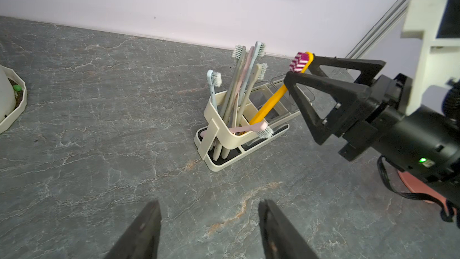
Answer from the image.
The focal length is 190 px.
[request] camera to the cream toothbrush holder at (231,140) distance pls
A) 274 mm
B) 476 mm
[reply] A
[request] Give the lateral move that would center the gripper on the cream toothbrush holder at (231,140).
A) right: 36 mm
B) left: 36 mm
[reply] A
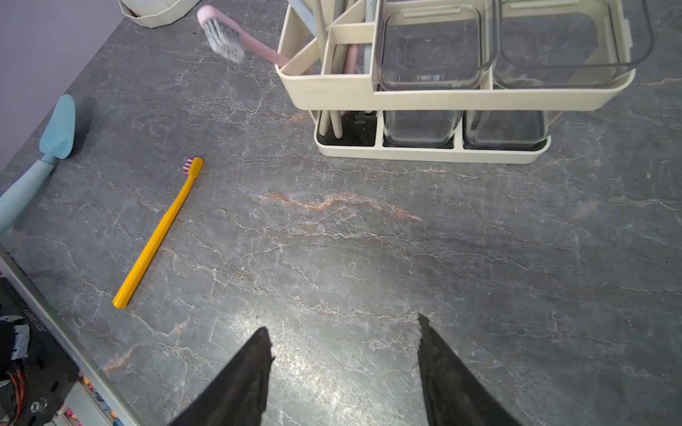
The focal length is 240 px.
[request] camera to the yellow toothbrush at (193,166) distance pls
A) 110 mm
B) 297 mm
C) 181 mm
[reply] B
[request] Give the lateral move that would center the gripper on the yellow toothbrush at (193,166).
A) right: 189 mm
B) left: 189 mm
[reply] B
